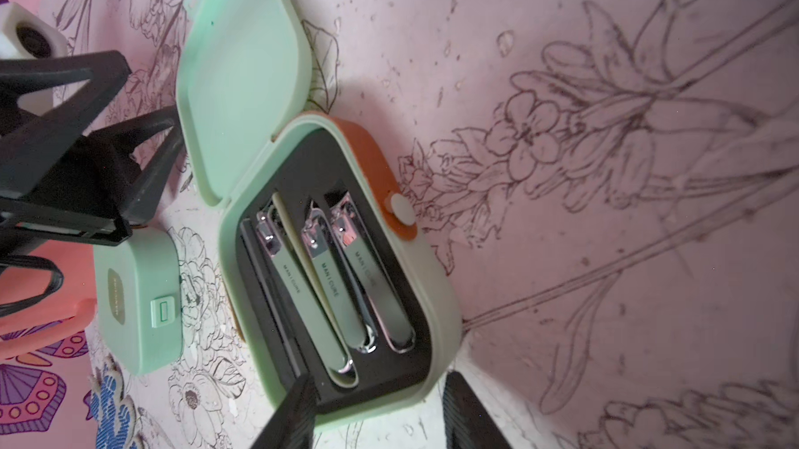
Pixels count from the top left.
With respect to the fingers, the rounded-square mint-green plastic case at column 244, row 72 is located on the left.
In the gripper's forward direction, the gap from the tips to the rounded-square mint-green plastic case at column 244, row 72 measures 11.4 centimeters.
